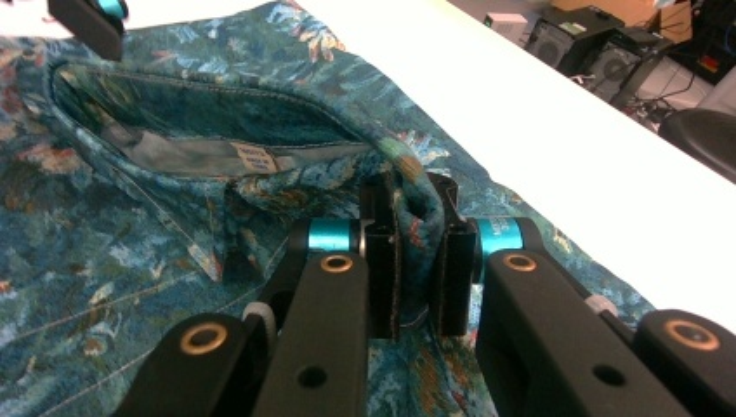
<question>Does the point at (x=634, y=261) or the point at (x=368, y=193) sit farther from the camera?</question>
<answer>The point at (x=634, y=261)</answer>
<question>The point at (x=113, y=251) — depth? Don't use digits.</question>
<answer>Eighteen centimetres</answer>
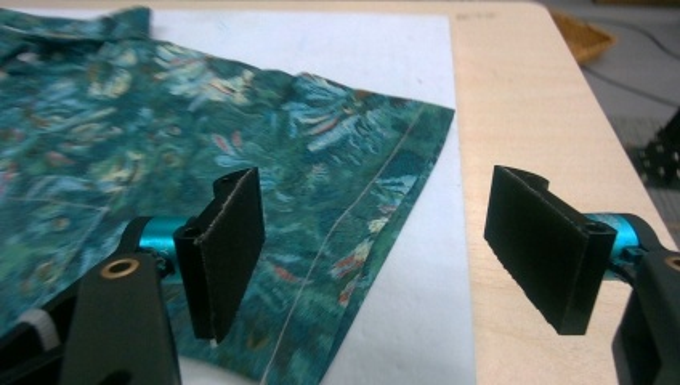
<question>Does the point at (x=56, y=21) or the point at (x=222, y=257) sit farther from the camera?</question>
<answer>The point at (x=56, y=21)</answer>
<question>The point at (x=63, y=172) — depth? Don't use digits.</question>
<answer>Twenty-one centimetres</answer>
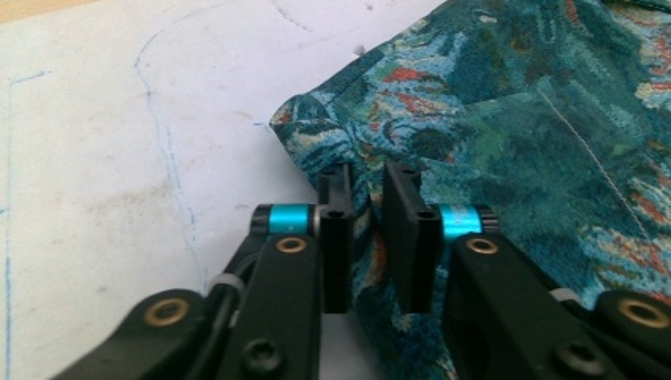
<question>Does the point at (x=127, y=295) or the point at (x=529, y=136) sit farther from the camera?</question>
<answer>The point at (x=529, y=136)</answer>
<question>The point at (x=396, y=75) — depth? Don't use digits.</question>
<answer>Thirteen centimetres</answer>
